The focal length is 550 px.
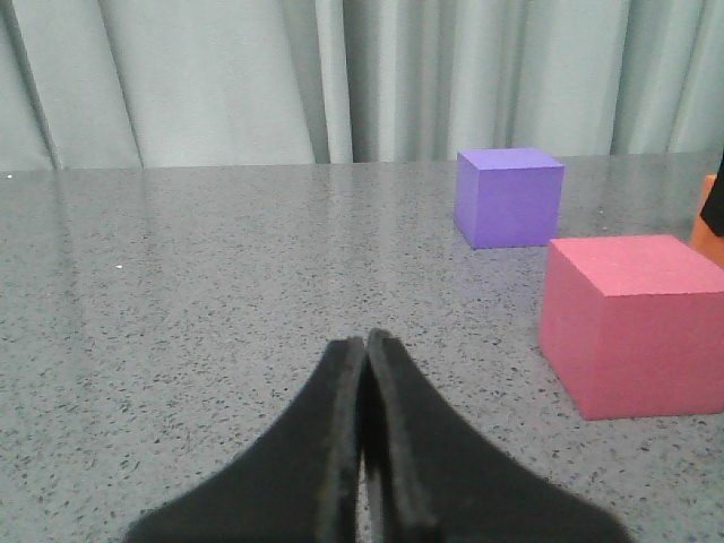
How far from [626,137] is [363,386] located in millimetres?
663

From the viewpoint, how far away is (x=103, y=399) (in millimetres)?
249

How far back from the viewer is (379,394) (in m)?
0.097

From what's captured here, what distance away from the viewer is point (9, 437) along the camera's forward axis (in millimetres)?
228

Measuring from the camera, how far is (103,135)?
23.93 inches

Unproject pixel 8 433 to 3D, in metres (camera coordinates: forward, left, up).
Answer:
(0.229, 0.145, -0.077)

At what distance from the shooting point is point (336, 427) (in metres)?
0.081

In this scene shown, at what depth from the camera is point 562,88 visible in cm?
63.6

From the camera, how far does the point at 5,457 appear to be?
0.217 meters

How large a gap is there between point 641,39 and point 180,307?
57.6cm

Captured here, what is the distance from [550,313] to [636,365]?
0.050m

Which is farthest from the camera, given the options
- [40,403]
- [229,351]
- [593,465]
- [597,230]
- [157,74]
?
[157,74]

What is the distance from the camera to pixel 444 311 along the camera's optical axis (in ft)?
1.045

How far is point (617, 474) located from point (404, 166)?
0.462 meters

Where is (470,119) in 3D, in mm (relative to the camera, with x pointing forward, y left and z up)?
(636, -123, 145)

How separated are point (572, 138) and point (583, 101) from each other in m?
0.044

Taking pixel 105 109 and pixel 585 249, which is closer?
pixel 585 249

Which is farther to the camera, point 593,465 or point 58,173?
point 58,173

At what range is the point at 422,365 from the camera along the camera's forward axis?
27.6 centimetres

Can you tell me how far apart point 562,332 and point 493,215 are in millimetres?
153

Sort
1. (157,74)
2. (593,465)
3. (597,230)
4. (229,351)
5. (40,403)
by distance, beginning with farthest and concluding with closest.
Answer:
(157,74) → (597,230) → (229,351) → (40,403) → (593,465)

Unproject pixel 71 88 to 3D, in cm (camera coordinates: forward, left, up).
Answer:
(58.3, 30.3, 16.4)

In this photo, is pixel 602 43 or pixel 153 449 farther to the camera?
pixel 602 43
